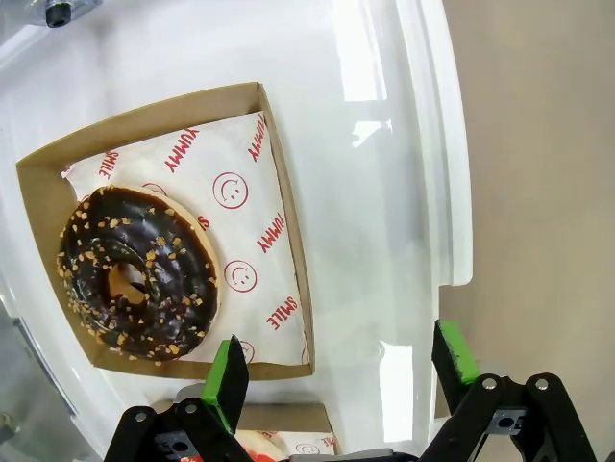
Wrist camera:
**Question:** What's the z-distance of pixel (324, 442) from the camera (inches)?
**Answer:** Pixel (324, 442) sits about 7.4 in away.

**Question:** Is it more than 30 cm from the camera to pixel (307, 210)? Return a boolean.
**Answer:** False

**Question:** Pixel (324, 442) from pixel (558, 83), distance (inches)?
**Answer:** Straight line: 9.6 in.

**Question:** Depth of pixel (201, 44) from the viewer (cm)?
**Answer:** 13.8 cm.

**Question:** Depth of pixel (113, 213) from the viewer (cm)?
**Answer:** I'd estimate 14.1 cm.

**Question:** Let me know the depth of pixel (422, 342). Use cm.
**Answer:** It's about 17.6 cm away.

